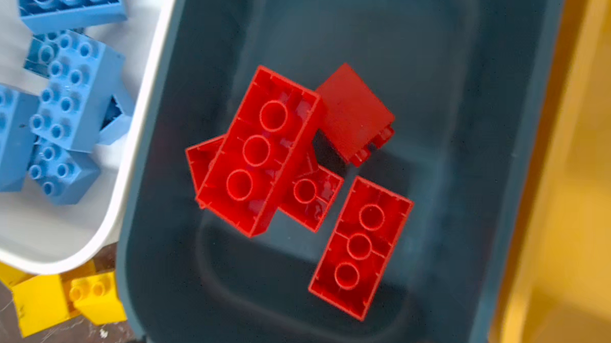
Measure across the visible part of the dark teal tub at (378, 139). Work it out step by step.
True size ≈ 16.5 cm
Endpoints: (152, 87), (525, 174)
Size in the image = √((525 − 152)² + (174 − 87)²) = 383 px
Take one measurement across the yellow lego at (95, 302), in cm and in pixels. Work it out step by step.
True size ≈ 3.3 cm
Endpoints: (89, 276), (101, 324)
Size in the image = √((101 − 89)² + (324 − 276)²) = 49 px
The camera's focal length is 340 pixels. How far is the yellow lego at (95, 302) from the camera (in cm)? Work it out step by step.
Depth = focal length × true size / size in the image = 340 × 3.3 / 49 = 22.9 cm
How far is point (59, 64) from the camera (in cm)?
20.5
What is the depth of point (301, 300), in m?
0.209
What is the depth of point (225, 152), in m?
0.155
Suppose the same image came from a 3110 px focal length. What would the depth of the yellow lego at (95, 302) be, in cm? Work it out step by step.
Depth = focal length × true size / size in the image = 3110 × 3.3 / 49 = 209.4 cm
